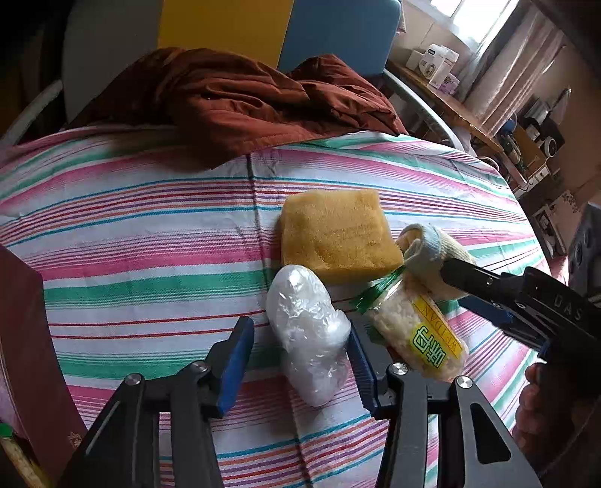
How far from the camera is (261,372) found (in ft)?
0.376

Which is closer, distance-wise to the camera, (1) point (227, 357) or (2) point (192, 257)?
(1) point (227, 357)

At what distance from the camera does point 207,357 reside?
0.083m

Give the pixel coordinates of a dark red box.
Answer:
(26, 345)

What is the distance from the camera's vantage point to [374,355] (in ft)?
0.277

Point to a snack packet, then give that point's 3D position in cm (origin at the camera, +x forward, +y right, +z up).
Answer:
(420,333), at (13.3, 8.1, -4.7)

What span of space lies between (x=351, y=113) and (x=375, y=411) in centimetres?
25.3

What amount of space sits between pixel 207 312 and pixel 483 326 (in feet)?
0.855

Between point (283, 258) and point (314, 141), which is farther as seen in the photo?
point (314, 141)

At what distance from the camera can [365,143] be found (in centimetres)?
23.4

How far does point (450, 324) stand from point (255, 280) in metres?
0.172

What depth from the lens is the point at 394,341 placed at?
0.136 metres

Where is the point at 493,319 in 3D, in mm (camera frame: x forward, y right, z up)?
(144, 171, -50)

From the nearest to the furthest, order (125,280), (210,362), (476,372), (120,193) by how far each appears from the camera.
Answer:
(210,362) < (125,280) < (120,193) < (476,372)

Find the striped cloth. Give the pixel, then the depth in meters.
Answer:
[131, 233], 0.124 meters

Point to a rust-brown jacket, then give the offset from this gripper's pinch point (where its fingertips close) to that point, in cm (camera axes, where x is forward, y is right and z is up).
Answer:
[233, 98], offset (1.7, -5.3, 16.9)

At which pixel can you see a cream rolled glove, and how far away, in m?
[431, 251], 0.136 m

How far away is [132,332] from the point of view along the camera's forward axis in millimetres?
101

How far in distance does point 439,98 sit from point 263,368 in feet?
3.158

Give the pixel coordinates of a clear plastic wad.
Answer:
(308, 333)

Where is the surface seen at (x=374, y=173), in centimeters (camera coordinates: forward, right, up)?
(22.2, 8.0, 9.4)

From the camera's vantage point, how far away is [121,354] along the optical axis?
9.4 centimetres

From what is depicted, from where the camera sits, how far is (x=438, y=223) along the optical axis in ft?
0.734
